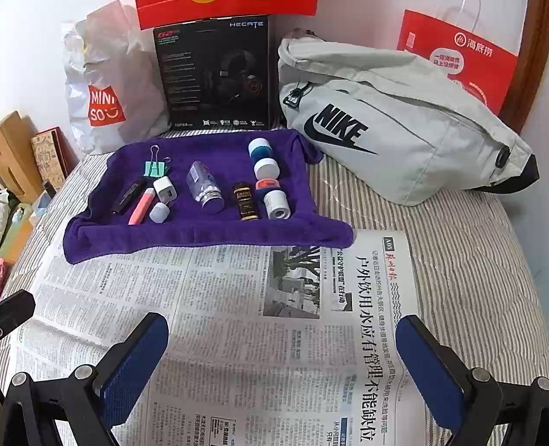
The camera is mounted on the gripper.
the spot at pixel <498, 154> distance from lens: 264 mm
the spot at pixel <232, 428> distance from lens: 188 mm
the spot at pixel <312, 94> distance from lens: 414 mm
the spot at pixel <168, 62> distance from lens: 407 mm
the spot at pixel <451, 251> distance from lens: 319 mm
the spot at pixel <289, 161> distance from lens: 426 mm
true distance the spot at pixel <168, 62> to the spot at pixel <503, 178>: 611 mm
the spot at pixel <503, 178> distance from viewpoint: 303 mm
